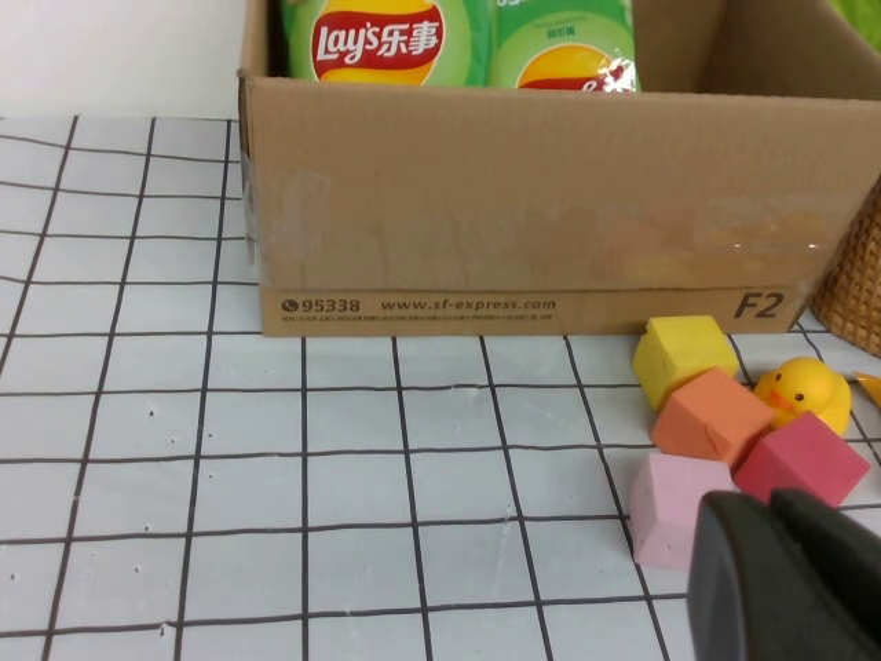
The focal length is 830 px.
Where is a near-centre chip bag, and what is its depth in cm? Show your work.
Position in the image: (393, 42)
Edge pixels: (288, 42), (490, 42)
Apparent size = 490 - 288 = 202 px
Physical size ≈ 10.3 cm
Depth = focal length · physical size / apparent size = 830 · 10.3 / 202 = 42.3 cm
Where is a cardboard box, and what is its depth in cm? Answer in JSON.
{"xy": [415, 212], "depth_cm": 39.8}
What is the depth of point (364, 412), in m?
0.429
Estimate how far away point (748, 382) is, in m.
0.474
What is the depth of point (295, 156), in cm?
36.7
